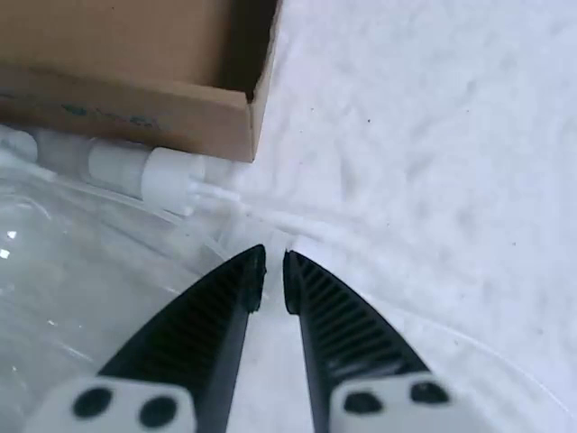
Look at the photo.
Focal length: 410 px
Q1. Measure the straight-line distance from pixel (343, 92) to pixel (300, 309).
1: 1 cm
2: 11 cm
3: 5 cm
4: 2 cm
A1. 2

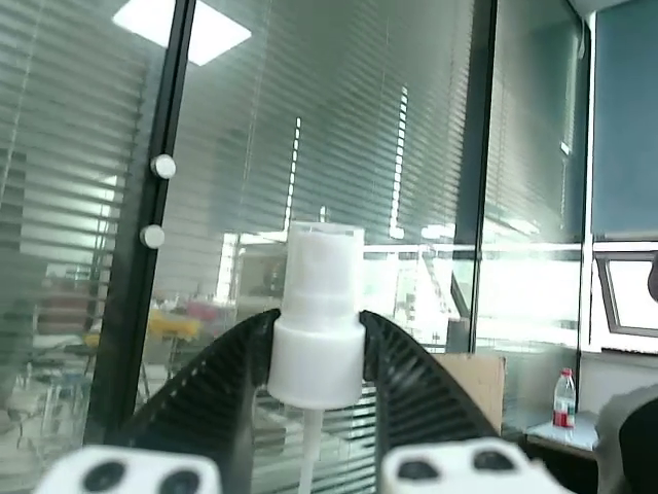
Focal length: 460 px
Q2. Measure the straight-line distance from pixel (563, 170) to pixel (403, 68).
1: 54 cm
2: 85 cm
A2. 2

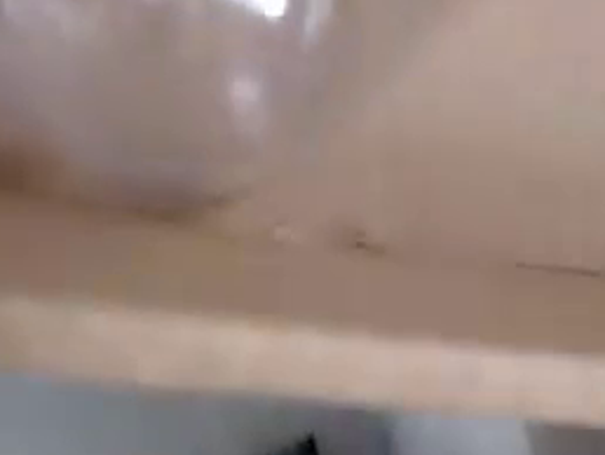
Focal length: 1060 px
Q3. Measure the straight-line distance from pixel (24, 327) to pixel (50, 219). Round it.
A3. 4 cm

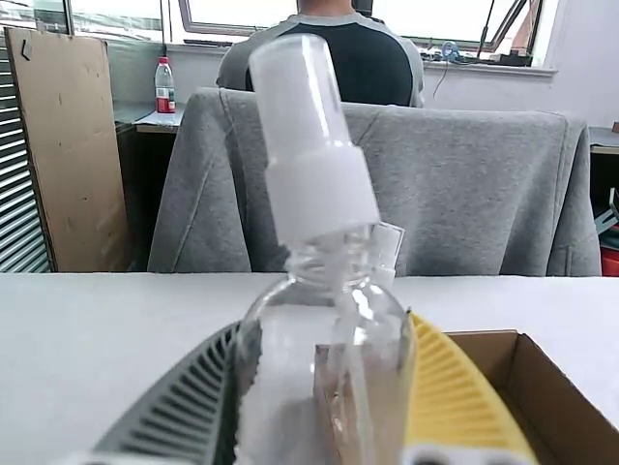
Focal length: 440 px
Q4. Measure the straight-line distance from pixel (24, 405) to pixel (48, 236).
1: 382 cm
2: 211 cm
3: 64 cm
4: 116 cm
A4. 3

